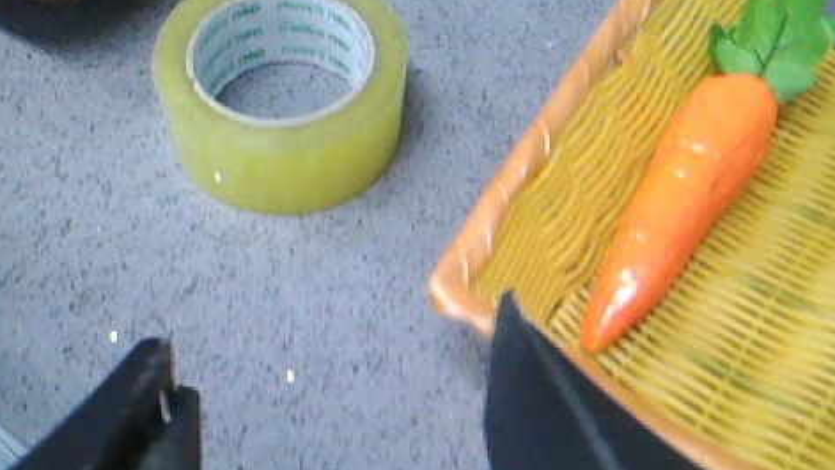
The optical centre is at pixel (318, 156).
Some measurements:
> Along the camera's axes (x right, y down, z forward), how many cm is the tape from the gripper's fingertips in x, in y, and in z? Make each value positive if it lies on that axis's positive side of the fingertips.
(-2.8, -9.8, 29.6)
> Estimate the position of the toy carrot with respect to the gripper's fingertips: three numbers x, y, z in cm, camera axes x right, y down, z forward.
(15.1, -3.3, 23.2)
